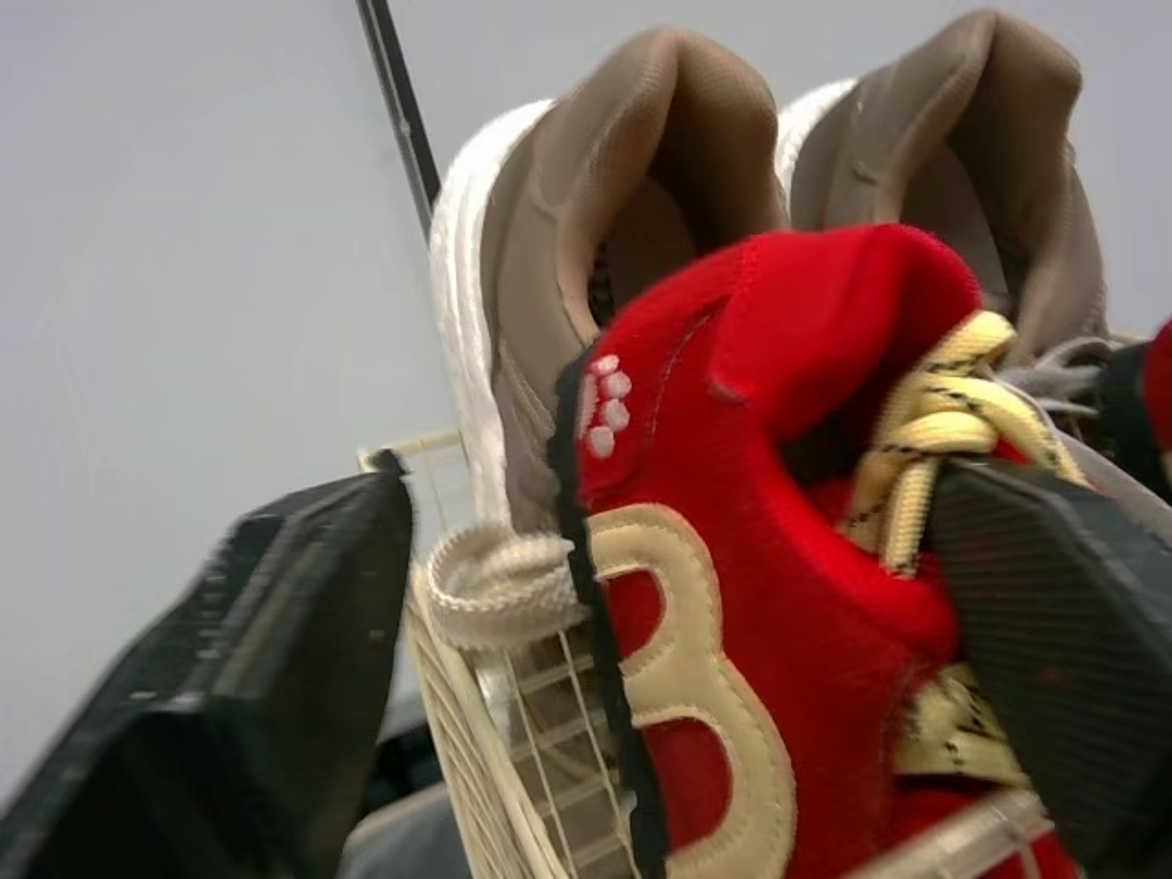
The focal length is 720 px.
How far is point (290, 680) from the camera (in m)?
0.061
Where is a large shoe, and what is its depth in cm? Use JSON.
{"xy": [759, 420], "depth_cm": 9.3}
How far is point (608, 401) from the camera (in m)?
0.107
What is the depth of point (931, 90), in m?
0.179
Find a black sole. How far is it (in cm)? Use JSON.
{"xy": [206, 696], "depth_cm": 5.6}
